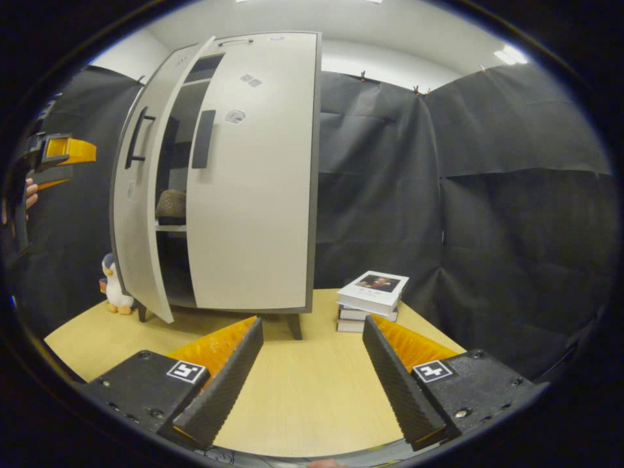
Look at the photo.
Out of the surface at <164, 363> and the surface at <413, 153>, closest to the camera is the surface at <164, 363>.
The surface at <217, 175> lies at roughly 14 in from the camera.
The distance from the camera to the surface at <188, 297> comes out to 17 in.
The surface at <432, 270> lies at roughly 41 in from the camera.
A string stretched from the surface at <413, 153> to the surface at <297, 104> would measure 32 in.
